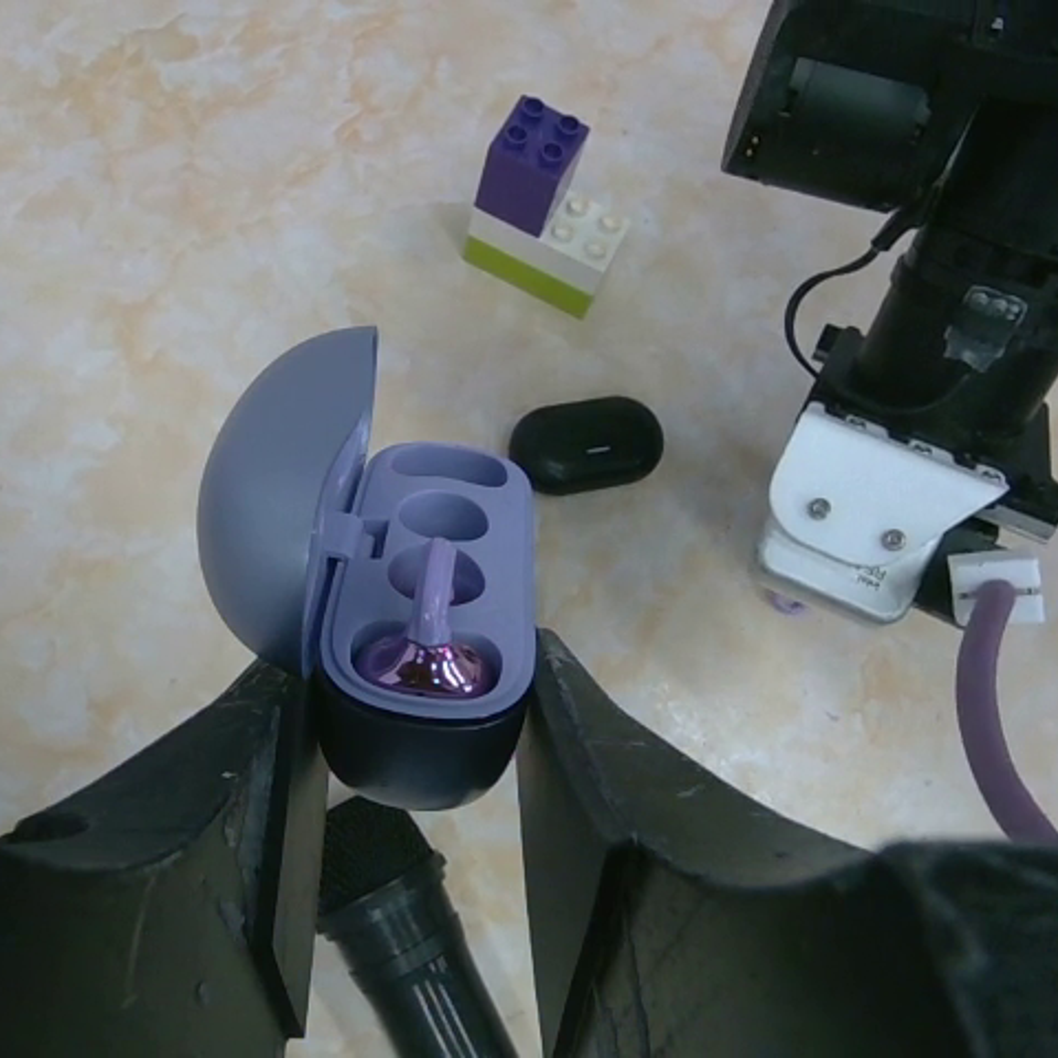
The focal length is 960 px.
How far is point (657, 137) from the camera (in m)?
0.487
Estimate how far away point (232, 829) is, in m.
0.078
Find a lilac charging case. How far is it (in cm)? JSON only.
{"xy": [322, 519], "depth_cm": 12.3}
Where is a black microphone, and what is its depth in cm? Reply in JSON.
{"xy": [386, 915], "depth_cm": 31.0}
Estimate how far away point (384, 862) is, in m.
0.318
